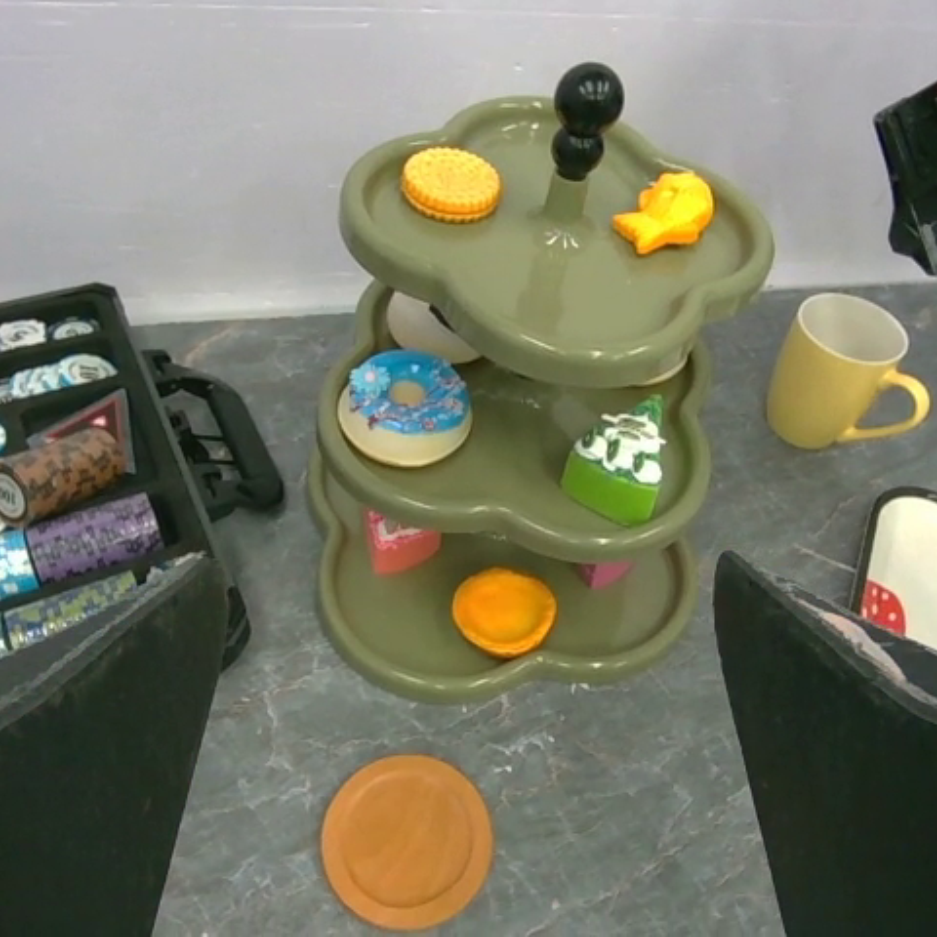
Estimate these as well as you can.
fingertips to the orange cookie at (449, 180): 0.294 m
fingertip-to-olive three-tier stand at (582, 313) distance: 0.233 m
